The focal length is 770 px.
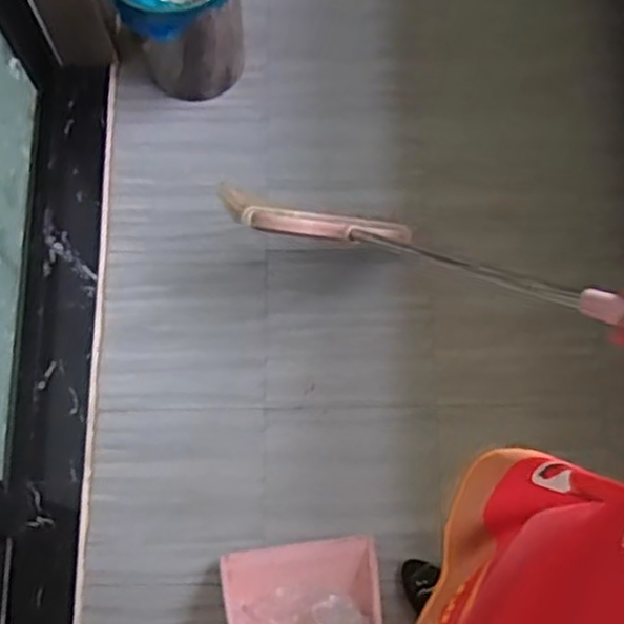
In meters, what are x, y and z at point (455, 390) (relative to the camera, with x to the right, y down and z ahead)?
(0.266, 0.148, 1.410)

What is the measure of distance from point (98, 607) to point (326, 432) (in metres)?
0.49

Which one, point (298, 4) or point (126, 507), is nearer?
point (126, 507)

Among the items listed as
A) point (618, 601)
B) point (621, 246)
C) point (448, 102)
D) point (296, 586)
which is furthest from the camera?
point (448, 102)

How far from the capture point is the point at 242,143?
1.60 metres

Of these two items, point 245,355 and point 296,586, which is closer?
point 296,586

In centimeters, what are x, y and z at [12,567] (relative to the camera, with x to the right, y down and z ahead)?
(-49.6, 42.5, 124.8)

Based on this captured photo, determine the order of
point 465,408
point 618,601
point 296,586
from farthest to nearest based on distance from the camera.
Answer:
1. point 465,408
2. point 296,586
3. point 618,601

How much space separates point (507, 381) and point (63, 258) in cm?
86.3

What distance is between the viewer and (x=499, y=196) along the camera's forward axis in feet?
5.34

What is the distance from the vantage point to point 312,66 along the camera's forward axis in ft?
5.54

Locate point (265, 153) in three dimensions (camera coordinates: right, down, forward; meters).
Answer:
(-0.089, -0.303, 1.590)

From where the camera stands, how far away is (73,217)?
153.6cm

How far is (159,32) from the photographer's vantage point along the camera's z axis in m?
1.46

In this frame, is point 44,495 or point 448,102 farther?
point 448,102

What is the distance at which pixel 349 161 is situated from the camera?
1.60 metres

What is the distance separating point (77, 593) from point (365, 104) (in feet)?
3.62

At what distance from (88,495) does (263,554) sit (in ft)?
1.08

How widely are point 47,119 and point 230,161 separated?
36.1cm

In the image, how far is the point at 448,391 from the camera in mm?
1408

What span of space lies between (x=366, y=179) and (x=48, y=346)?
69.0 centimetres

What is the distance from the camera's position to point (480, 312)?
1.47m

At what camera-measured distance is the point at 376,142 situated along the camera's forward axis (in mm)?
1631
